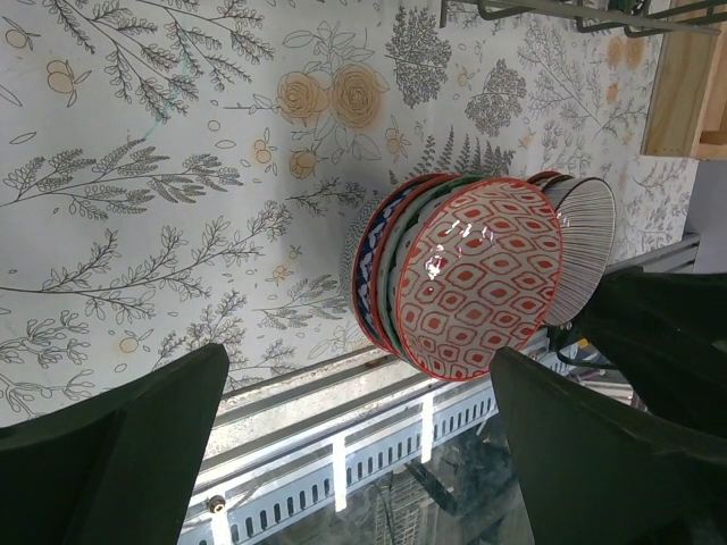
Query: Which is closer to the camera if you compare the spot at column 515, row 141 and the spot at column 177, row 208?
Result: the spot at column 177, row 208
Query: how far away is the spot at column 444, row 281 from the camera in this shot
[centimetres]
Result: 29 cm
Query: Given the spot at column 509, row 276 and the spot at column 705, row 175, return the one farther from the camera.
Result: the spot at column 705, row 175
